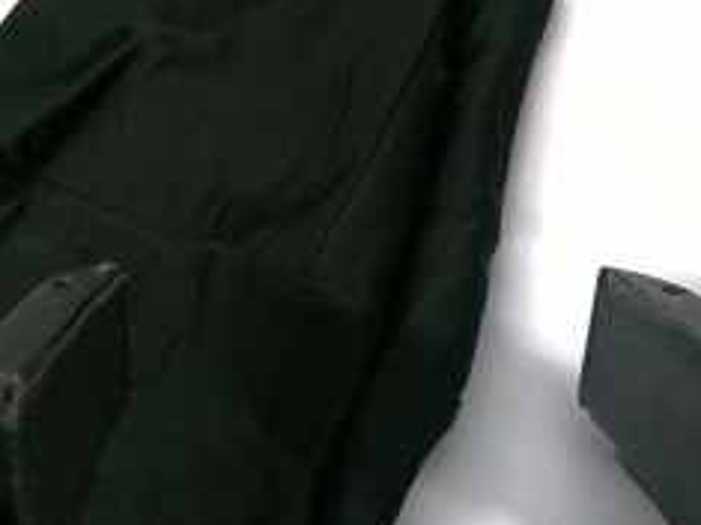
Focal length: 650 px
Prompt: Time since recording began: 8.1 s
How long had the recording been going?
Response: 8.1 seconds

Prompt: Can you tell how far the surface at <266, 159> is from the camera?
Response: 14.0 cm

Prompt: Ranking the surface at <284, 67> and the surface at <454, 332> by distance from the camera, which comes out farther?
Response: the surface at <284, 67>

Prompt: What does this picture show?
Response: A piece of black fabric with visible seams lies on a white surface, with the two dark jaws of a gripper at the sides of the view.

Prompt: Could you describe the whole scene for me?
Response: Dark, wrinkled fabric with stitched seams fills the left and middle of the view, resting on a bright white surface that shows on the right. Two dark gripper fingers reach in from the left and right edges, and the image is a little blurry.

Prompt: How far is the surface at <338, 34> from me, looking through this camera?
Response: 14.4 cm

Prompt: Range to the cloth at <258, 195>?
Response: 13.8 cm

